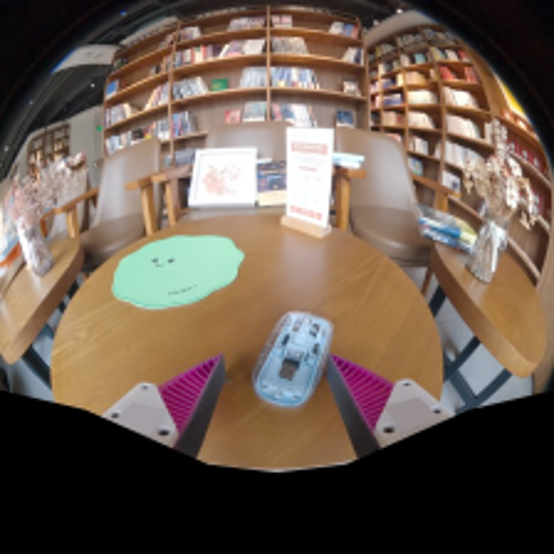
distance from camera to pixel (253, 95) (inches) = 57.6
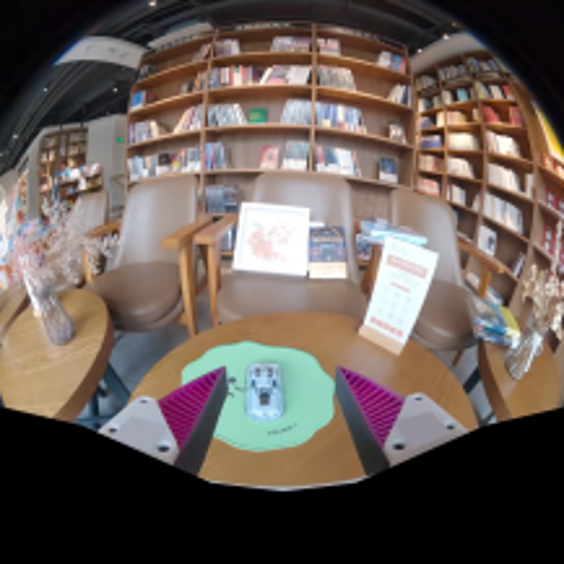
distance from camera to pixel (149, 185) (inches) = 38.5
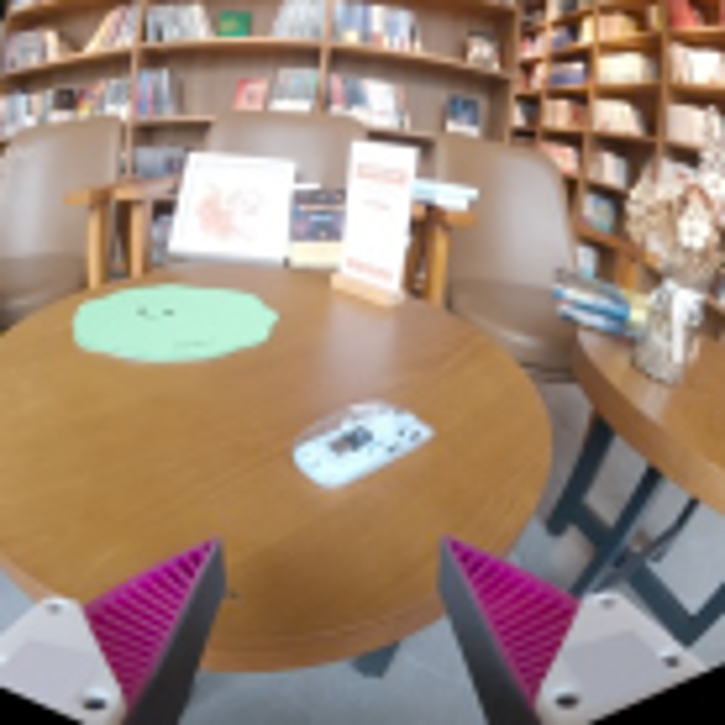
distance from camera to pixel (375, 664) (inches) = 24.3
